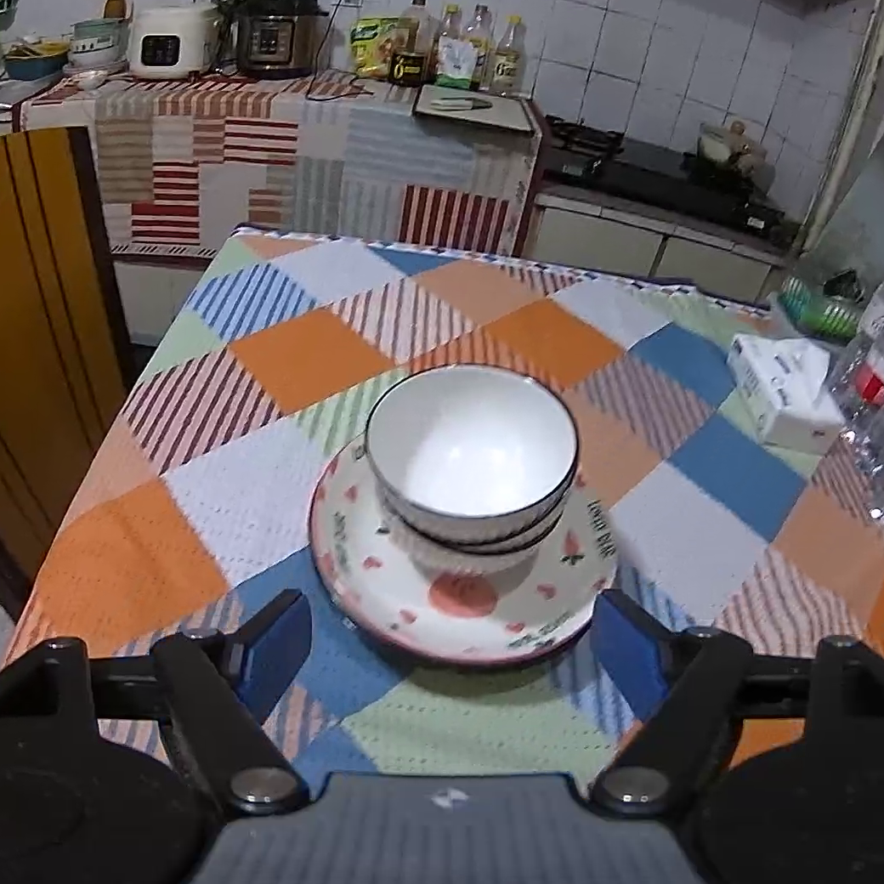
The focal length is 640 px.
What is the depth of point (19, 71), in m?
1.287
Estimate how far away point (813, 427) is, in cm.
58.2
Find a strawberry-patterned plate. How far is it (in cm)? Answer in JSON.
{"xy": [464, 599], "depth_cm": 39.3}
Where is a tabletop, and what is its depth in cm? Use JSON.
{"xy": [694, 471], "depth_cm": 55.6}
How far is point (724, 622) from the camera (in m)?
0.434
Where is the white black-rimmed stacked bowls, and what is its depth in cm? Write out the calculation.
Location: (473, 471)
Edge pixels: (369, 460), (578, 460)
Size in pixels = 578 − 369 = 209 px
Actual size ≈ 11.4 cm
Depth = focal length × actual size ÷ size in pixels = 640 × 11.4 ÷ 209 = 34.9 cm
